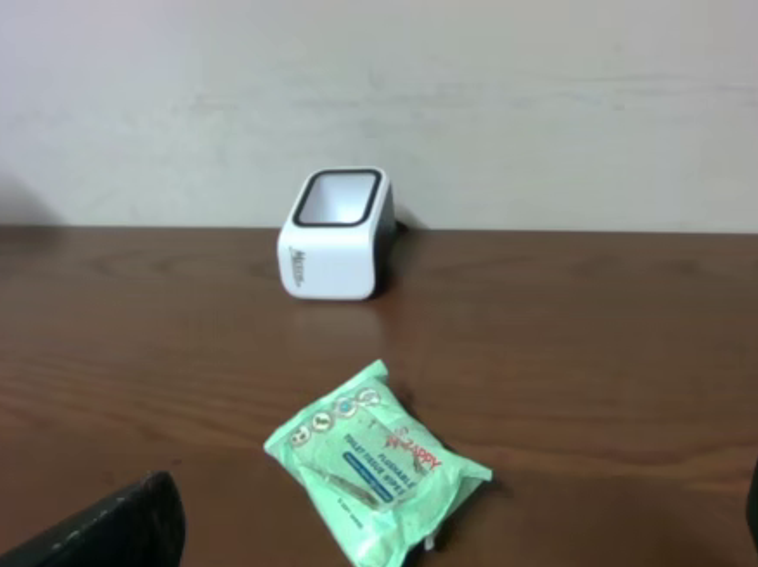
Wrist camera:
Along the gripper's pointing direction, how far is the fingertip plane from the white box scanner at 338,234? About 15.1 in.
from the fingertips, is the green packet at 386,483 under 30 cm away Yes.
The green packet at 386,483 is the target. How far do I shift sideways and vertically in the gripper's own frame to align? 1.3 in left, 4.8 in down.
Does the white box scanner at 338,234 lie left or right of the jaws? Left.
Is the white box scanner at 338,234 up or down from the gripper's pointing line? Down.
